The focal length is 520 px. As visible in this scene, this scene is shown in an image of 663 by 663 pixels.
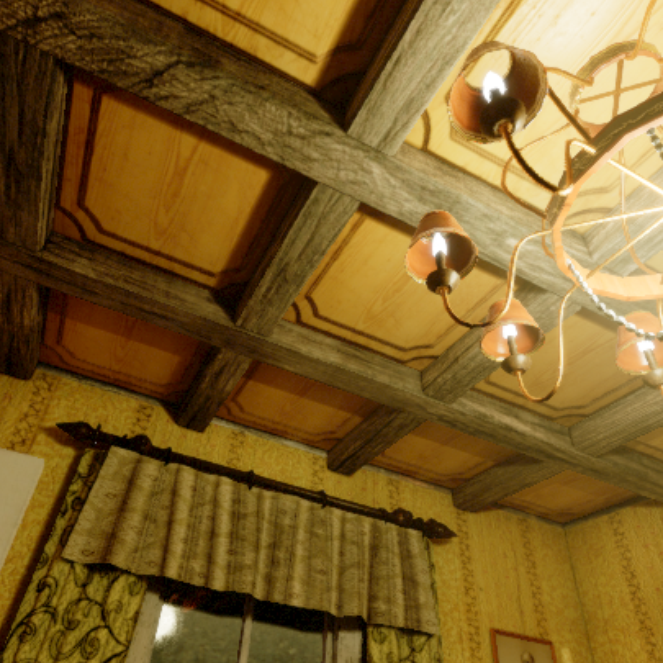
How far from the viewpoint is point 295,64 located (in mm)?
1373

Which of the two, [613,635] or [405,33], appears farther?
[613,635]

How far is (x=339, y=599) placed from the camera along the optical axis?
230 centimetres

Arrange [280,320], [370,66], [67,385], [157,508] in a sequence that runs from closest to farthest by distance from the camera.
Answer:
[370,66], [280,320], [157,508], [67,385]

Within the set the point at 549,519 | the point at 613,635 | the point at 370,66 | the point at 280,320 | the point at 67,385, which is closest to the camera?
the point at 370,66

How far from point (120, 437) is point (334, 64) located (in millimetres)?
1716

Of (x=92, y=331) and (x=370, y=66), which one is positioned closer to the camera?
(x=370, y=66)

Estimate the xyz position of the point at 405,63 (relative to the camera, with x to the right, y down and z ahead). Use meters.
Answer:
(0.16, -0.61, 1.25)

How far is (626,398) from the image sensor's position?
2379mm

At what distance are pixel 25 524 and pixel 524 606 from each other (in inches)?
104

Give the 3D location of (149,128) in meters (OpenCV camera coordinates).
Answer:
(-0.53, -0.58, 1.51)

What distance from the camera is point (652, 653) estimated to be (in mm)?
2712

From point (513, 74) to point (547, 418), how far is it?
1915mm

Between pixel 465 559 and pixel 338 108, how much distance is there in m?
2.51

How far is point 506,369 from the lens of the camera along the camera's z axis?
1322 millimetres

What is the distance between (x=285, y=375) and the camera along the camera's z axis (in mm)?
2385

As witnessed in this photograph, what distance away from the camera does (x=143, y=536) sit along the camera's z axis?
204cm

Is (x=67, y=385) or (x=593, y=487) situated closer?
(x=67, y=385)

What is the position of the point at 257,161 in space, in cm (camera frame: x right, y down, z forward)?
(-22, -50, 158)

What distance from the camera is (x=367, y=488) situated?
2.89 metres

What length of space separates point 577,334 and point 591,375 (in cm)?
30

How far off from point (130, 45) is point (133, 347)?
1.35 meters

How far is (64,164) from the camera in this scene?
161cm
